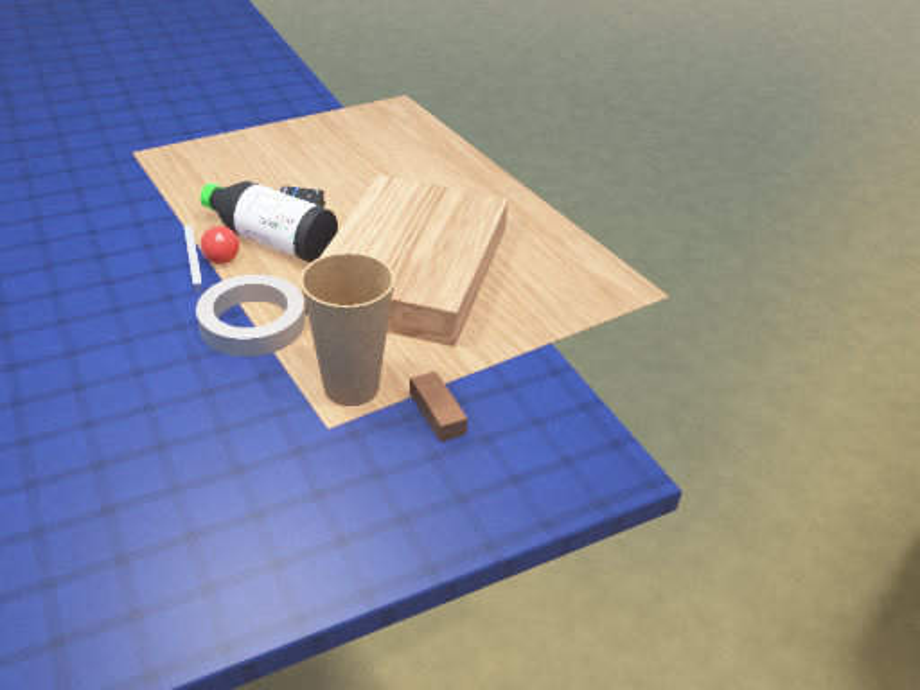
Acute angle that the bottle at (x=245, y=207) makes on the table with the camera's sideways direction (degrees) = 29
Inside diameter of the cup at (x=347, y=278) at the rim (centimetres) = 7.8
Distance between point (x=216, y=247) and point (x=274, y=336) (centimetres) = 16.2
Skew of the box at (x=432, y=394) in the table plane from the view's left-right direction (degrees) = 64
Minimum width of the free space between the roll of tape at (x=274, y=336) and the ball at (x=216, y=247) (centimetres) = 4.9
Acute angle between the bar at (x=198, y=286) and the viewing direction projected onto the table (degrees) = 21
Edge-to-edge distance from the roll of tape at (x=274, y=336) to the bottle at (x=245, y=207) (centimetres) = 4.9
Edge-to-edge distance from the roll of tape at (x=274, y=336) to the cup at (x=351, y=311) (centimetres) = 6.2
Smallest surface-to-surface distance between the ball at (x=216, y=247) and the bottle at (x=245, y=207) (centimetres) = 1.1
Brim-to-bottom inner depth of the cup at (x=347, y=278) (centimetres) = 12.3
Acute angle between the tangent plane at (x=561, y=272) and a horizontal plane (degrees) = 0
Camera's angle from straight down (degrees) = 50
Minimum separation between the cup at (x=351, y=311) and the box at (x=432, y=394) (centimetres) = 2.8
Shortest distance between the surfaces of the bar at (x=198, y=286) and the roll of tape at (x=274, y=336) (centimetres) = 2.5
